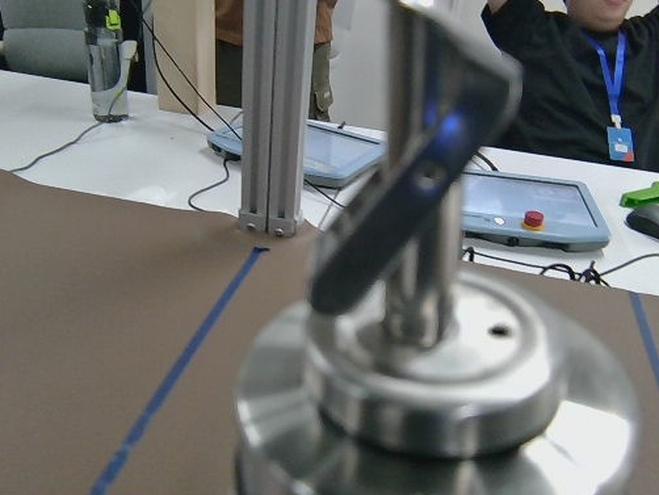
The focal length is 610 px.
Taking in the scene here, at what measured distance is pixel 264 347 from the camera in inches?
7.28

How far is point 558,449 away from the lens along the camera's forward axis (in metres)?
0.15

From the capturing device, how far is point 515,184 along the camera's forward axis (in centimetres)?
96.7

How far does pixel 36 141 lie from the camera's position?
1.00 m

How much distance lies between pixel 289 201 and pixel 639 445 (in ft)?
1.24

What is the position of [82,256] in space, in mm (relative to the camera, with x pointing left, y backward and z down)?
(225, -559, 8)

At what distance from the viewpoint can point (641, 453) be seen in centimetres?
42.1

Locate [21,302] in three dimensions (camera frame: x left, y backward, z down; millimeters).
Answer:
(249, -498, 45)

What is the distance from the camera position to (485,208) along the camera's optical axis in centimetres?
88.8

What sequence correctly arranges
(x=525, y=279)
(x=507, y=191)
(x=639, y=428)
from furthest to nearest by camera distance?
1. (x=507, y=191)
2. (x=525, y=279)
3. (x=639, y=428)

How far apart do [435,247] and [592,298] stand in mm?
492

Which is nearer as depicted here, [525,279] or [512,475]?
[512,475]

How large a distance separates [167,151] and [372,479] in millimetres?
940

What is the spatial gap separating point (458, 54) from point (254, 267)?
1.497 feet

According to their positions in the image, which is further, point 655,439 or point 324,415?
point 655,439

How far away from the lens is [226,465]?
1.255 feet

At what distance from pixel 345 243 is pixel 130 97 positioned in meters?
1.17

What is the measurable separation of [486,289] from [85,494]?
0.29 meters

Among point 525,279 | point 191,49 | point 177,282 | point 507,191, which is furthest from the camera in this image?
point 191,49

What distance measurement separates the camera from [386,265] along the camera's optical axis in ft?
0.49

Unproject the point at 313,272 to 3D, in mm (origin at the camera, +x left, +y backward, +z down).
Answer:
(4, -156, 6)

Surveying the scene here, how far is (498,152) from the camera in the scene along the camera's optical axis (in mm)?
1082

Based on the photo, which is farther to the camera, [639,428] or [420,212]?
[639,428]
